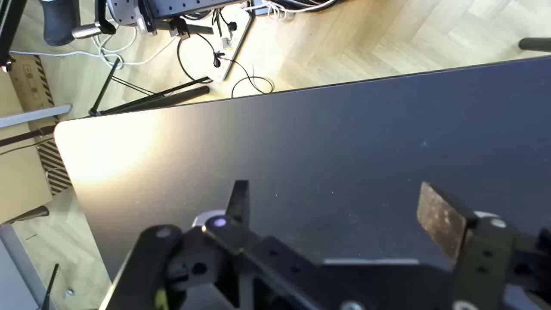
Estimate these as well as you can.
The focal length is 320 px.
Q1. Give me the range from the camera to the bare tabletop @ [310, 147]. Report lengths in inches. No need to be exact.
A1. 24

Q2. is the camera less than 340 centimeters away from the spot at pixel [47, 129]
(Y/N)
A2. Y

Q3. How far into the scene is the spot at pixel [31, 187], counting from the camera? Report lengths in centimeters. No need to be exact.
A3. 203

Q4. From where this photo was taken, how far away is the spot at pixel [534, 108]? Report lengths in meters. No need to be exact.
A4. 0.49

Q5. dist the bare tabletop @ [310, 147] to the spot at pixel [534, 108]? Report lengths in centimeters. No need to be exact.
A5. 36

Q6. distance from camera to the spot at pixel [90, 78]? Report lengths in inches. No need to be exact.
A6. 74

